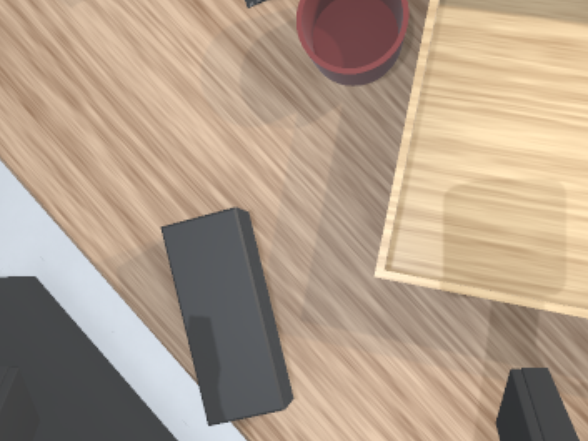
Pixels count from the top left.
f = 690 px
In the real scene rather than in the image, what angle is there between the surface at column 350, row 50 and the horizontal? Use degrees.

0

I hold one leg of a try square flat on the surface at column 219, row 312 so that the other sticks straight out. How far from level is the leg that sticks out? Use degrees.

90

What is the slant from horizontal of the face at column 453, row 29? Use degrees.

0

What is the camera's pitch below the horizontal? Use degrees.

81

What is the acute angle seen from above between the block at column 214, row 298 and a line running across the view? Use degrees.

76

